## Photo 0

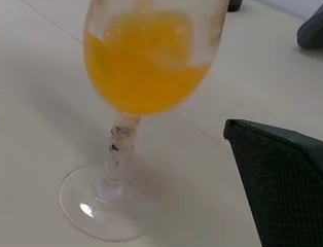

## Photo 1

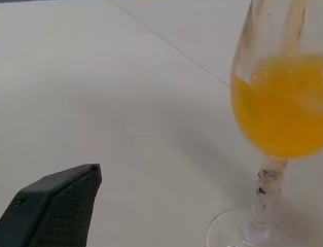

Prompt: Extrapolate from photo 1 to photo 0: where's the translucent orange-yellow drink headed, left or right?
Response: left

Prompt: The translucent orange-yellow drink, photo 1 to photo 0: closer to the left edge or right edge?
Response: left edge

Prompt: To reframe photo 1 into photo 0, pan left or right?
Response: right

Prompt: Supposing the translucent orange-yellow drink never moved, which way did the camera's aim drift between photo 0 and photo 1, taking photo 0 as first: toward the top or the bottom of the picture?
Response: the top

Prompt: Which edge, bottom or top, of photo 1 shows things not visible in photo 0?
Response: top

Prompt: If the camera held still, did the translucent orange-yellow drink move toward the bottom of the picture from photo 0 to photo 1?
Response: yes

